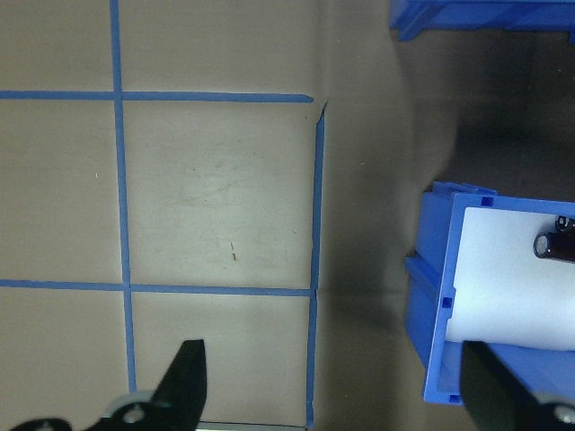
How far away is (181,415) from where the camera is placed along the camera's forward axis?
0.380 feet

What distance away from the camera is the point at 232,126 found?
0.474 metres

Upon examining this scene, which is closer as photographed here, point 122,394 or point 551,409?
point 551,409

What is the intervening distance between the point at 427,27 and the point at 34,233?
51.2 centimetres

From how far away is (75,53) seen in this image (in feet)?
1.528

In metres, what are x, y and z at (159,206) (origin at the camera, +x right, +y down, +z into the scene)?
(-0.156, -0.012, 0.493)

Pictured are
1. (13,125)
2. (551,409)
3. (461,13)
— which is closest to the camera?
(551,409)

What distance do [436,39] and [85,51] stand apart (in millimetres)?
387

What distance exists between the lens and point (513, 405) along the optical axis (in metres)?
0.103

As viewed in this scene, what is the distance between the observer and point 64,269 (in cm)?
51.2

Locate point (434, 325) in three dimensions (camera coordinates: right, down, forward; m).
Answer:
(0.131, 0.100, 0.380)

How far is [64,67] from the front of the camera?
0.469m

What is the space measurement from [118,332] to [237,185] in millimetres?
243

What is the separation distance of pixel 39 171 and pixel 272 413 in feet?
1.358

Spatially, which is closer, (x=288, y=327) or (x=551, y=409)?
(x=551, y=409)

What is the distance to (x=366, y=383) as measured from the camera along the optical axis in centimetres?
52.3

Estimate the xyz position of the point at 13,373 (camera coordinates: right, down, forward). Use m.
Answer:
(-0.363, 0.206, 0.539)

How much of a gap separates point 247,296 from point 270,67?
0.884 feet

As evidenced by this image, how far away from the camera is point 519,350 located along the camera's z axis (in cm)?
48.1

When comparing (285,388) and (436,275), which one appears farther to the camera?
(285,388)

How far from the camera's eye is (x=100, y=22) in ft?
1.507

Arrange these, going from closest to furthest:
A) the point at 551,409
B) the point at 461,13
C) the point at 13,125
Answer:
1. the point at 551,409
2. the point at 461,13
3. the point at 13,125

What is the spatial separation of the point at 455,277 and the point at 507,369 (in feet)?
1.267
